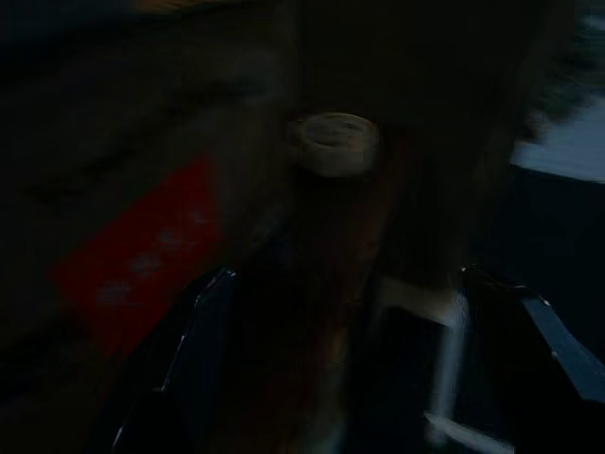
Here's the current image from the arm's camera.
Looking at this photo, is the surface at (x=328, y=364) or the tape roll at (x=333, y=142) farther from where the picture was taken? the tape roll at (x=333, y=142)
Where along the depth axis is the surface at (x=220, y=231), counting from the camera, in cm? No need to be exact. 26cm
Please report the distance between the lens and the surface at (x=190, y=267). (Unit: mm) 233mm
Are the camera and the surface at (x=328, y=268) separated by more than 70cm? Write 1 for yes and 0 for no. 0
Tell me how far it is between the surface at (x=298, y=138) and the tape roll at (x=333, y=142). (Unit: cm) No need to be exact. 4cm
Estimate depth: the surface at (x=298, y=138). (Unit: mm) 436mm
